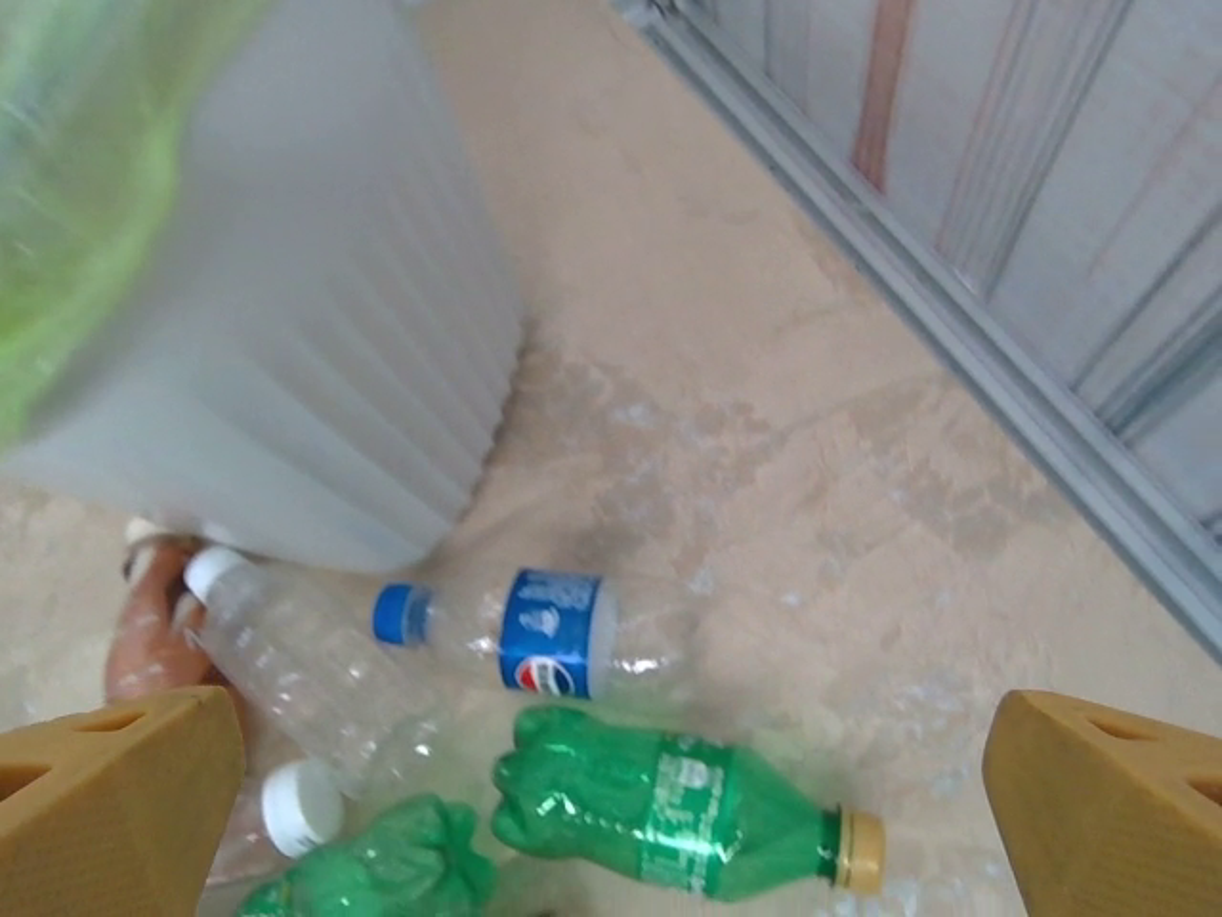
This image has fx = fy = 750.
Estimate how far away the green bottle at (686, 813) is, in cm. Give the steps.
True span ≈ 15.9 cm
Edges: (497, 767), (883, 861)
Span in pixels = √((883 - 497)² + (861 - 767)²) = 397 px
Distance = focal length · true span / span in pixels = 750 · 15.9 / 397 = 30.0 cm
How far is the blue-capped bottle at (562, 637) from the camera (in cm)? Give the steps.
True span ≈ 15.5 cm
Edges: (374, 626), (696, 646)
Span in pixels = √((696 - 374)² + (646 - 626)²) = 323 px
Distance = focal length · true span / span in pixels = 750 · 15.5 / 323 = 36.0 cm
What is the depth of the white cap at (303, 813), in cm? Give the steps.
True span ≈ 3.8 cm
Edges: (282, 766), (318, 844)
Span in pixels = √((318 - 282)² + (844 - 766)²) = 86 px
Distance = focal length · true span / span in pixels = 750 · 3.8 / 86 = 33.1 cm
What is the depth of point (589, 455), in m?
0.42
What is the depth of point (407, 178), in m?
0.27
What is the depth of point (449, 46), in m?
0.57
